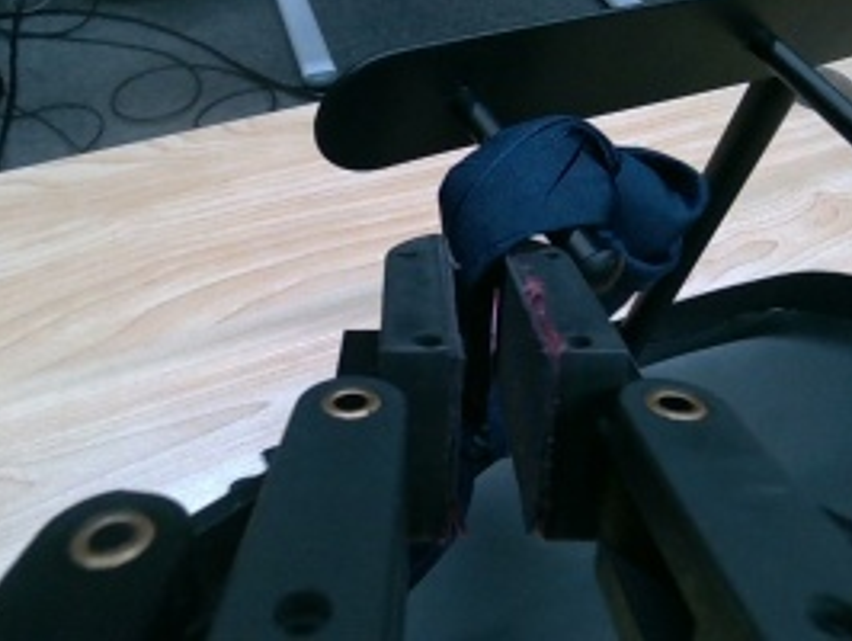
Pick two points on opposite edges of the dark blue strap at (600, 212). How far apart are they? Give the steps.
Physical span ≈ 3.7 cm
Endpoints: (443, 189), (690, 226)
Span in the image = √((690 − 443)² + (226 − 189)²) = 250 px
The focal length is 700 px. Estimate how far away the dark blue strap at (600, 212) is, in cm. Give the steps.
Distance = focal length × physical span ÷ span in the image = 700 × 3.7 ÷ 250 = 10.4 cm
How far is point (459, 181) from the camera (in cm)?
9.8
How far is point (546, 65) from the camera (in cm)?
11.7
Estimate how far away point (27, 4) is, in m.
1.507
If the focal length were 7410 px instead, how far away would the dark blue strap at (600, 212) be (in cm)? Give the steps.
Distance = focal length × physical span ÷ span in the image = 7410 × 3.7 ÷ 250 = 109.7 cm
